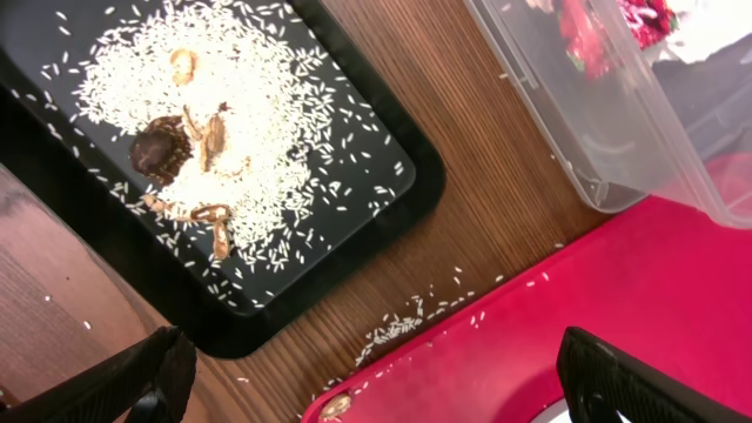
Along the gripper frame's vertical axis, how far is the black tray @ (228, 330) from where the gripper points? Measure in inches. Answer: 4.5 down
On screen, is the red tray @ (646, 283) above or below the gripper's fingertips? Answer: above
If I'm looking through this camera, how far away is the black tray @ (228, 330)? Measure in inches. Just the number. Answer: 10.1
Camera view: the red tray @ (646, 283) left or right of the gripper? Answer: right
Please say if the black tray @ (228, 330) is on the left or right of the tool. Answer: left
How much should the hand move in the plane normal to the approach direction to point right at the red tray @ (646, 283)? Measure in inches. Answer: 8.3 right and 4.2 down
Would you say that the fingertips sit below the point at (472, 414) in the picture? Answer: no
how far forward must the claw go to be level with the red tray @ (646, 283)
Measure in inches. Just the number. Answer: 6.7
